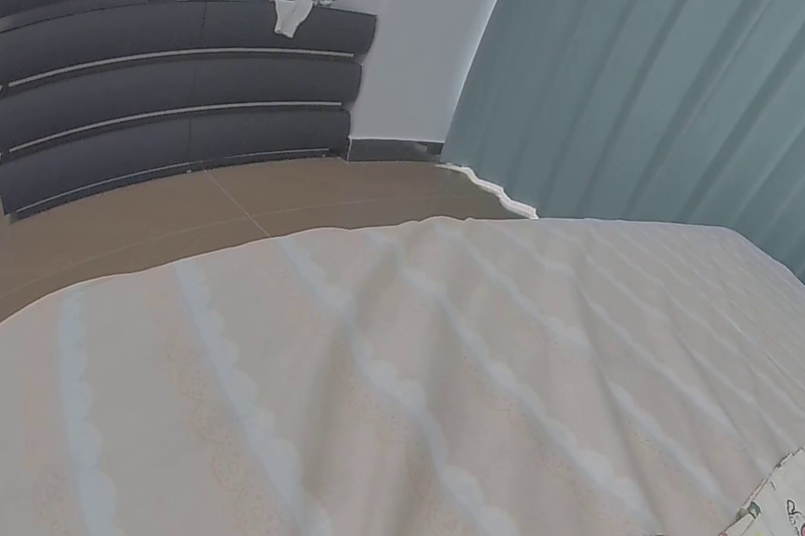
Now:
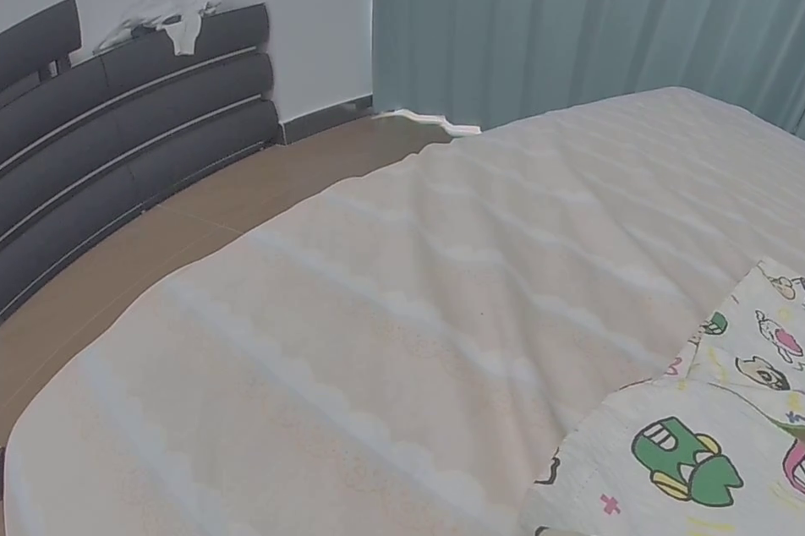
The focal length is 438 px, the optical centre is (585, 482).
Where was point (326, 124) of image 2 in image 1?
[391, 156]
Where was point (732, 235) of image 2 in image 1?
[736, 422]
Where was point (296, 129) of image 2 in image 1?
[361, 150]
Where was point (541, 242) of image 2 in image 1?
[494, 386]
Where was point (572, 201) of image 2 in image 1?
[559, 336]
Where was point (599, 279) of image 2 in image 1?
[545, 461]
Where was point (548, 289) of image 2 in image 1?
[469, 463]
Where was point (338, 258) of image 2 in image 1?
[239, 337]
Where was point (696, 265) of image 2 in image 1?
[680, 459]
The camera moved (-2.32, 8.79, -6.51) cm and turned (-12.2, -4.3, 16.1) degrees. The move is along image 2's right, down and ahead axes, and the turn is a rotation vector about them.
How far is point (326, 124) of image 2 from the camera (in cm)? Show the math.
In image 1: (391, 156)
Lens distortion: too large to triangulate
Estimated depth ≈ 130.0 cm
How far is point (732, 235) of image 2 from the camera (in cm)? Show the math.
In image 1: (736, 422)
Lens distortion: too large to triangulate
Estimated depth ≈ 39.6 cm
